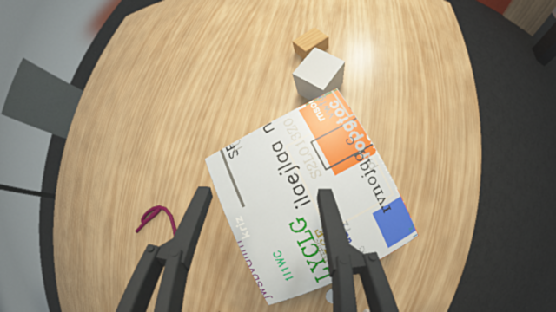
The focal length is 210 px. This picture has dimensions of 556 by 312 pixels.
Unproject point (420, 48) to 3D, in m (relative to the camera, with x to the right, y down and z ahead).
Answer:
(0.227, -0.172, 0.242)

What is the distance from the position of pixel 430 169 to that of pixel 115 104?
607mm

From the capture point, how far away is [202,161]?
27.8 cm

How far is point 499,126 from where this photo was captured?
30.82 inches

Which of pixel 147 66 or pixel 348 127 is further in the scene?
pixel 147 66

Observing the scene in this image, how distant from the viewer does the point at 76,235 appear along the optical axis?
33.1 cm

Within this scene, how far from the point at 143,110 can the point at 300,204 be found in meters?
0.346

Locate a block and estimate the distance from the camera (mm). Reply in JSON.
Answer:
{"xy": [318, 74], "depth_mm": 215}

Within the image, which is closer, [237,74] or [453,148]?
[453,148]

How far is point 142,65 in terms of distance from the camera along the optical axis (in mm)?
374

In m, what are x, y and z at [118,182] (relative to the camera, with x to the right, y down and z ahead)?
(-0.308, 0.051, 0.315)

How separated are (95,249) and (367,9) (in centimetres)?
74.2

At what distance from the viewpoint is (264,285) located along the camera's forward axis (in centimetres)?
16.5

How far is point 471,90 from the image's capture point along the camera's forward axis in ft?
0.687

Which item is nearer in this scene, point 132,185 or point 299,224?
point 299,224

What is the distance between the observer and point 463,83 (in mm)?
215

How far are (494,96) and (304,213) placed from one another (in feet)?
5.520

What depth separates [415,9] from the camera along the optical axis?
258mm

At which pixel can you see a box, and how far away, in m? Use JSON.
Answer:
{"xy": [285, 190], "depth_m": 0.180}
